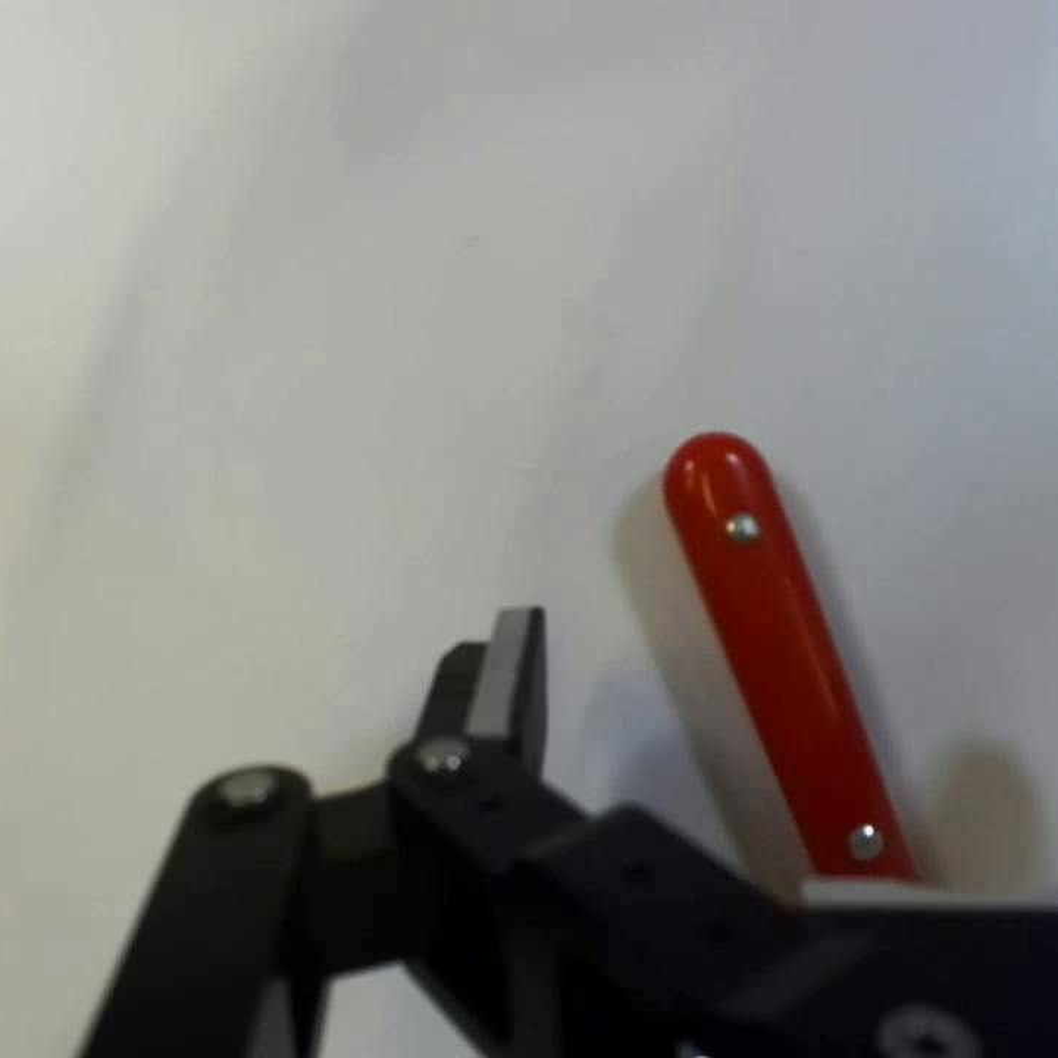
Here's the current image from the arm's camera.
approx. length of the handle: 7 cm
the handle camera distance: 17 cm
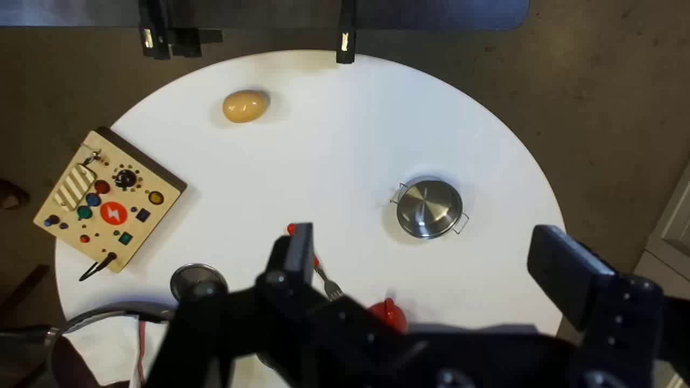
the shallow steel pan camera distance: 61 cm
